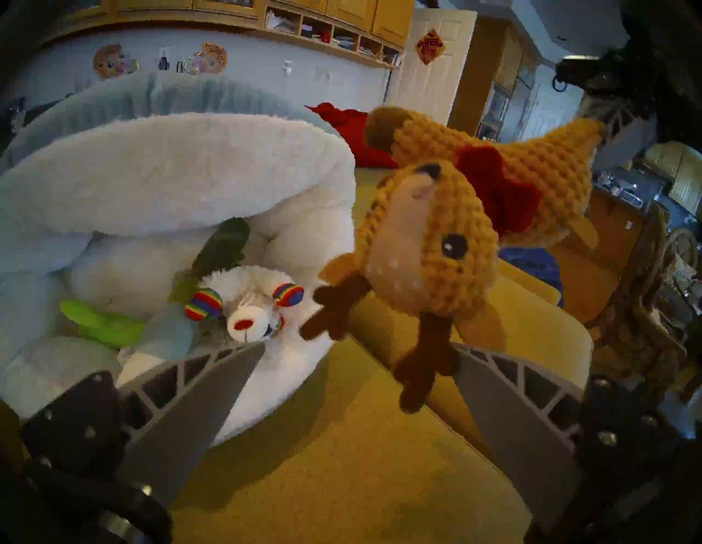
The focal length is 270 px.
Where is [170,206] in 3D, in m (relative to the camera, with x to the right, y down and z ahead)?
(-0.171, -0.062, 0.234)

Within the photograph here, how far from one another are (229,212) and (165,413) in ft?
0.885

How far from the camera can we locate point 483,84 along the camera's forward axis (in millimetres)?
2879

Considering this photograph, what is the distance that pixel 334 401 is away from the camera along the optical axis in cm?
35.9

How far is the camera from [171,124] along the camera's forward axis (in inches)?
7.38

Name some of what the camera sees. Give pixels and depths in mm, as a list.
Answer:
- bright green cactus (103, 322): 240 mm

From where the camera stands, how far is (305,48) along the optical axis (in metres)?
1.789

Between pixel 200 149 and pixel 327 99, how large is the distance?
7.932 ft

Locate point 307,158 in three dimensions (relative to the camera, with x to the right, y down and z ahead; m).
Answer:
(-0.049, -0.133, 0.302)

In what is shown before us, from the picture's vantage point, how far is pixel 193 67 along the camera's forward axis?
55.35 inches

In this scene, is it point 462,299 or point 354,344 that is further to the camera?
point 354,344

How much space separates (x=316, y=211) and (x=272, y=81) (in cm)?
199.6

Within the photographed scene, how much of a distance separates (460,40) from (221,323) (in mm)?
2865

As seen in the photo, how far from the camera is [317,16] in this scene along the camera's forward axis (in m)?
1.439

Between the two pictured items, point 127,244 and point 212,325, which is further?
point 127,244

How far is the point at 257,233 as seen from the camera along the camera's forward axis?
0.456 metres

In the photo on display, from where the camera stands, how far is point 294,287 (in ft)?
0.900

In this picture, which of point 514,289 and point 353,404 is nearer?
point 353,404
